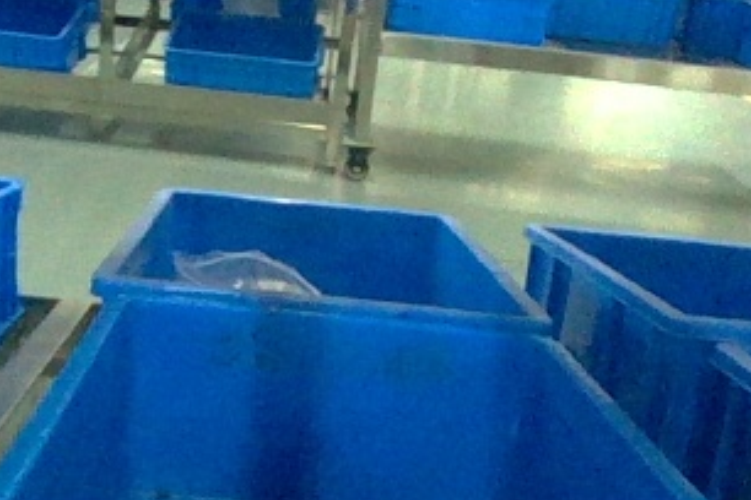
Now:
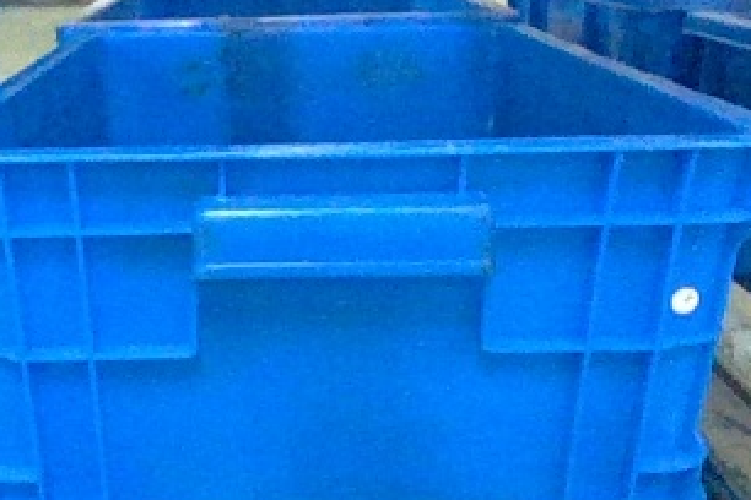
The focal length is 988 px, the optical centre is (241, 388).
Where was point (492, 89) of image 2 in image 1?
[518, 395]
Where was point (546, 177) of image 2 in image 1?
out of view
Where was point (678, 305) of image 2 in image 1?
out of view
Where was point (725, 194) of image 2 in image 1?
out of view
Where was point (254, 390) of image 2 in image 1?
out of view
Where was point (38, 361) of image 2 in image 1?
out of view
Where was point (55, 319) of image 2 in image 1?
out of view
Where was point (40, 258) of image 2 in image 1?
out of view
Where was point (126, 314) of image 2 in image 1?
out of view
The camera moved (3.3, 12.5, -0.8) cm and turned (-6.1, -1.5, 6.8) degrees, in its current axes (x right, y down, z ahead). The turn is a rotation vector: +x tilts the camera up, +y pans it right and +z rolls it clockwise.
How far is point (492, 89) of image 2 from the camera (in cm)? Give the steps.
In image 1: (518, 395)
Lens distortion: small
Corrected for the turn = (518, 395) rotated by (6.1, 1.5, -6.8) degrees = (541, 254)
Parallax in y = 254 − 89 = 165 px
Pixels from centre = 254 − 388 = -134 px
Depth = (focal length × move down − pixels from centre × move ahead) ÷ parallax = (988 × 12.5 − (-134) × (-0.8)) ÷ 165 = (12350 − 107.2) ÷ 165 = 12242.8 ÷ 165 = 74.2 cm
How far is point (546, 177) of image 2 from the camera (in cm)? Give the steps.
In image 1: out of view, so can't triangulate
Depth by eye ≈ 34.1 cm
